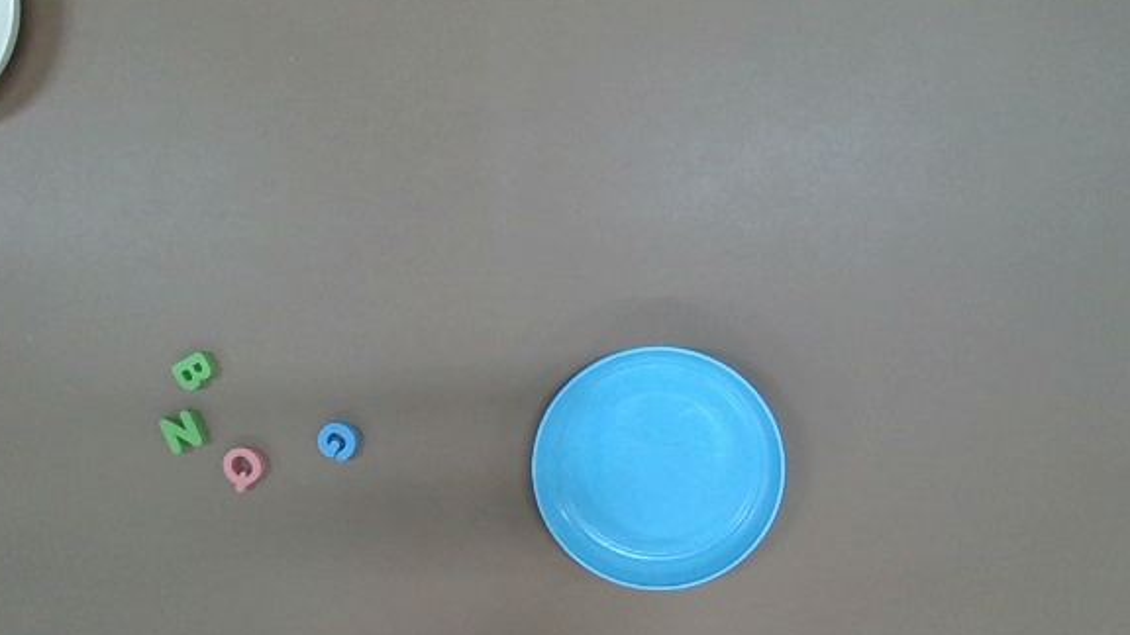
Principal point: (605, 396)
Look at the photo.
[request] Assuming the axes x right, y down, z forward, what is the location of the green a-like letter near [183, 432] in millimetres relative to the camera?
[reply] (-352, 29, 631)
